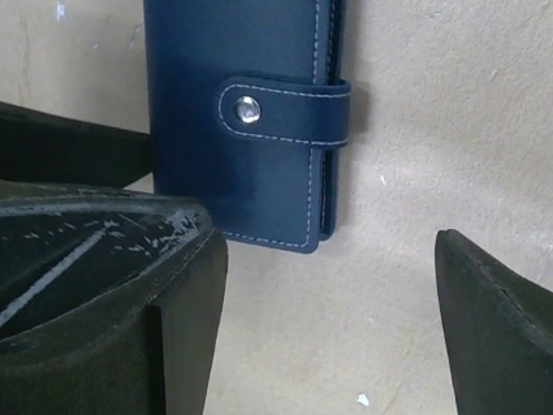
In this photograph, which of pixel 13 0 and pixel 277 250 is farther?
pixel 13 0

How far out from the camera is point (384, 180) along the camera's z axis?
0.664 feet

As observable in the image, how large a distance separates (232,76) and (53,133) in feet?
0.231

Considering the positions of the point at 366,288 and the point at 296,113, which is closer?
the point at 296,113

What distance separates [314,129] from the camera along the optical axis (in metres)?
0.187

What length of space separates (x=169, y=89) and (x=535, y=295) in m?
0.156

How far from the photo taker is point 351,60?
19.3 centimetres

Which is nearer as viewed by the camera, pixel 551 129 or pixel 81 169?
pixel 551 129

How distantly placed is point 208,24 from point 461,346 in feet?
0.443

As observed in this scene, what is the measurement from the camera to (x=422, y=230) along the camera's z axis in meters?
0.202

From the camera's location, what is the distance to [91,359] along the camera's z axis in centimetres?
7.3

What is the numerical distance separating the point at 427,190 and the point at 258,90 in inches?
2.69

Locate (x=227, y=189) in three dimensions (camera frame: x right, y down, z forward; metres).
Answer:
(-0.018, -0.007, 0.214)

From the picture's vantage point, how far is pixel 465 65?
0.175 m

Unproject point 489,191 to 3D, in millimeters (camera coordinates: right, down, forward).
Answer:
(72, -5, 185)

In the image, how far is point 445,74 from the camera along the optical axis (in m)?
0.179

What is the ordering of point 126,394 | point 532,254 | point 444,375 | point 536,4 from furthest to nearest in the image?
point 444,375
point 532,254
point 536,4
point 126,394

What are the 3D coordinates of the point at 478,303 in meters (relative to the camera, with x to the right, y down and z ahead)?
(0.038, 0.018, 0.103)

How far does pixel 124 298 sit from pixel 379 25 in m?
0.128

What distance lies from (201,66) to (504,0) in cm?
10.4

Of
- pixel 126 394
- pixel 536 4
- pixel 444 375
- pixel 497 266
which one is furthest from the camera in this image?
pixel 444 375

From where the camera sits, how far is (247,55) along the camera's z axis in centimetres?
19.1

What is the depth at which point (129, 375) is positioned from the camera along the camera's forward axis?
84mm
